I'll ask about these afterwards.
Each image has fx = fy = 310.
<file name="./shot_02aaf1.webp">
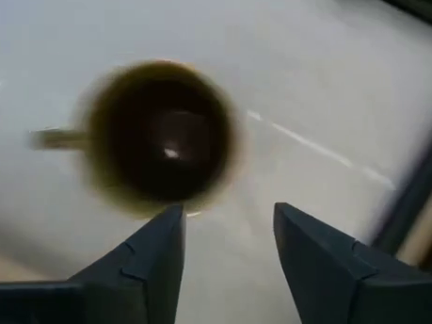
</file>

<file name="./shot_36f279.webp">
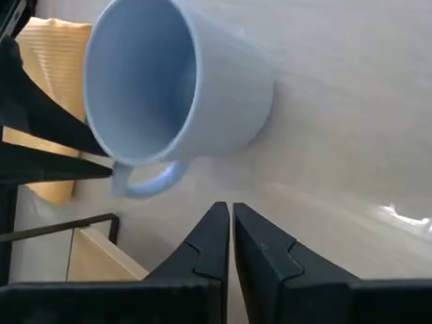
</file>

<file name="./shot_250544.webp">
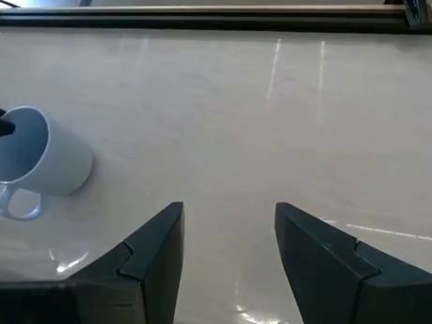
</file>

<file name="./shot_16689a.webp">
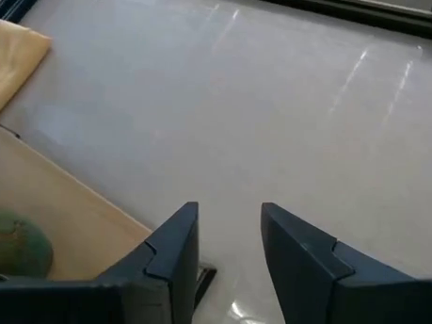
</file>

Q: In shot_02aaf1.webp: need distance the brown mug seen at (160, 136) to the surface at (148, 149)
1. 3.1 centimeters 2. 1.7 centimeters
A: 2
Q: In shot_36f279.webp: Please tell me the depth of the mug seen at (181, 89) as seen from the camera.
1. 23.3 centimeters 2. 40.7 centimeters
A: 1
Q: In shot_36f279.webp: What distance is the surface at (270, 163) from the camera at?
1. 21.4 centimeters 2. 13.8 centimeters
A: 1
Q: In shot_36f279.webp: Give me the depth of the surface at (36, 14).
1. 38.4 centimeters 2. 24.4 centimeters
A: 1
